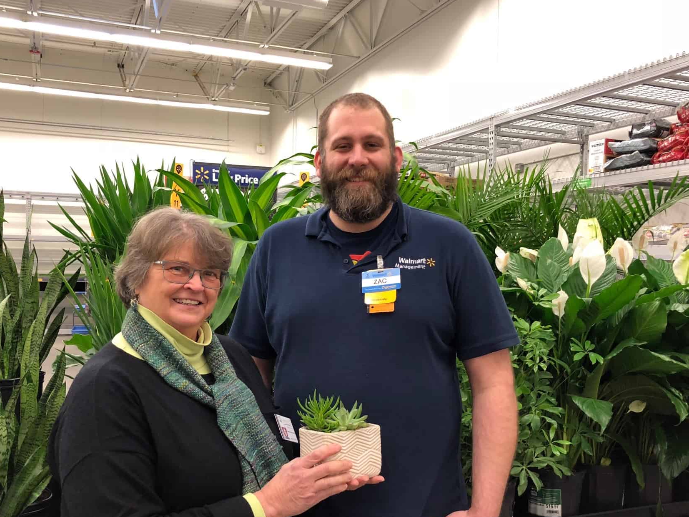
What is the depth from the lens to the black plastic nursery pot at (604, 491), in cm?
166.3
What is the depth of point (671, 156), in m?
3.174
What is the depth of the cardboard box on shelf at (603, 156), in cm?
362.1
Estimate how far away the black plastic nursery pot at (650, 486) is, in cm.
171.2
